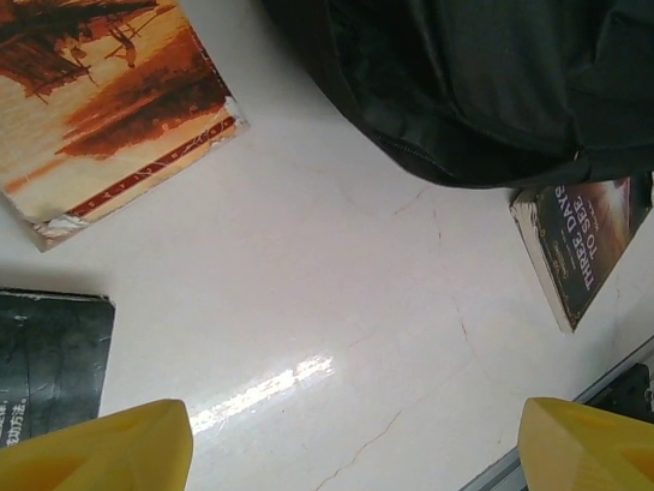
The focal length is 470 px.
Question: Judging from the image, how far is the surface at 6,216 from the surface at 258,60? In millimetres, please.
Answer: Around 137 mm, point to point.

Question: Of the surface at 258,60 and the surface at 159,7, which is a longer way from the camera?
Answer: The farther one is the surface at 258,60.

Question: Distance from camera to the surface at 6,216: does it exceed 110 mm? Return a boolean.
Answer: true

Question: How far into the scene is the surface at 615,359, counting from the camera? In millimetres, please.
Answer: Estimated at 475 mm.

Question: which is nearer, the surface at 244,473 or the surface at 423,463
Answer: The surface at 244,473 is nearer.

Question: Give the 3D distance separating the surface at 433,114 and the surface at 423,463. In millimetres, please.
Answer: Just about 236 mm.

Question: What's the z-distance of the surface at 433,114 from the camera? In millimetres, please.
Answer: The surface at 433,114 sits about 233 mm away.

